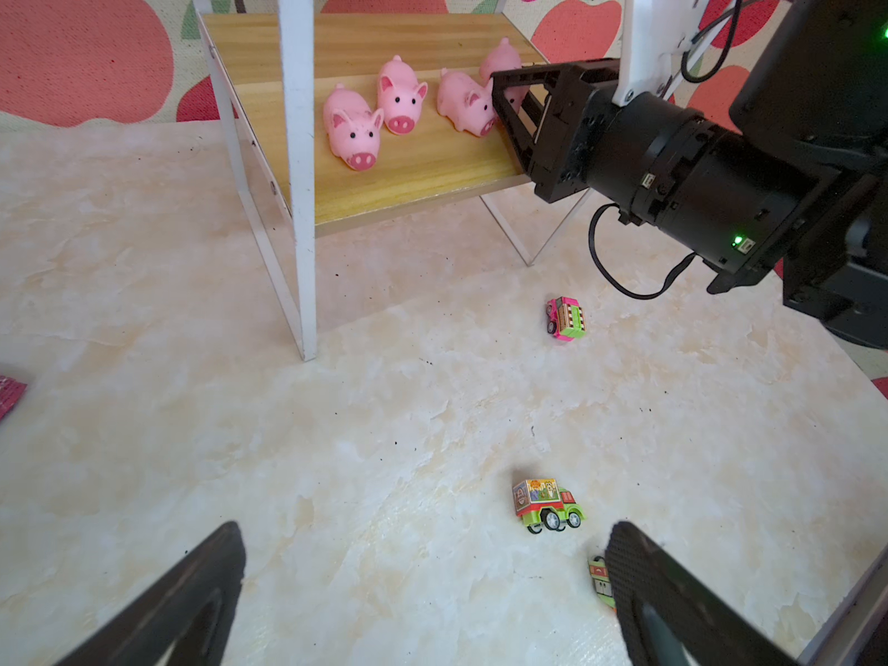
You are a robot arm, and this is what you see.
- Quick check: is the pink pig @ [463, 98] within 14 cm of the fingertips on the gripper, as the crow flies? Return JSON.
- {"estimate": false}
- Would the fingertips overshoot the level of the small pink toy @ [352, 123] were the gripper moved 13 cm forward along its axis? Return JSON.
- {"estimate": false}
- Gripper stays still; the small pink toy moves. Left or right in the image to align? Return JSON.
- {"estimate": "right"}
